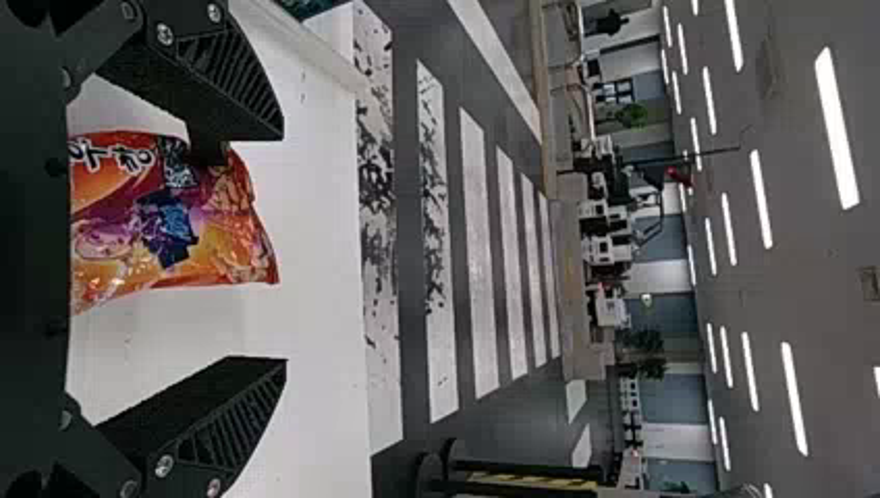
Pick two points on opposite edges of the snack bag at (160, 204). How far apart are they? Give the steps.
Physical size ~ 13.2 cm
Endpoints: (150, 135), (173, 284)
Apparent size = sqrt((173 - 150)**2 + (284 - 135)**2) = 151 px
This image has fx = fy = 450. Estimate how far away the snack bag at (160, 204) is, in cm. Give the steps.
Depth = focal length * physical size / apparent size = 450 * 13.2 / 151 = 39.3 cm
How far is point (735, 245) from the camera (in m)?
7.36
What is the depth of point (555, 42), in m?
7.65
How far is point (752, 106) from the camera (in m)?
5.62
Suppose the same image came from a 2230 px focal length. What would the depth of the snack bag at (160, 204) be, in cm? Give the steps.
Depth = focal length * physical size / apparent size = 2230 * 13.2 / 151 = 194.9 cm
